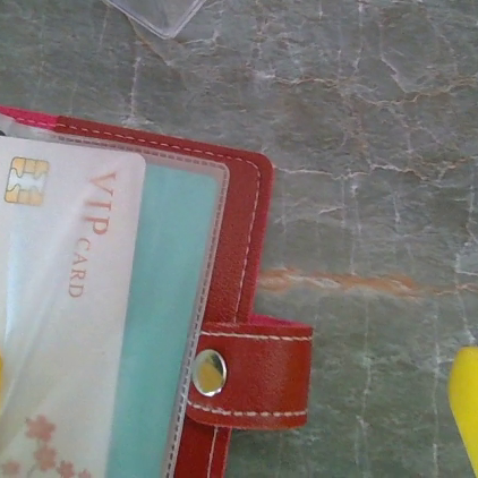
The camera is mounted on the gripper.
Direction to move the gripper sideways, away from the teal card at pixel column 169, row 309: right.
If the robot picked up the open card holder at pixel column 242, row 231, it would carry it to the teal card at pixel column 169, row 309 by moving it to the left in the frame.
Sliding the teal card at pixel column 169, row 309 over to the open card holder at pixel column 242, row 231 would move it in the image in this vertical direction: up.
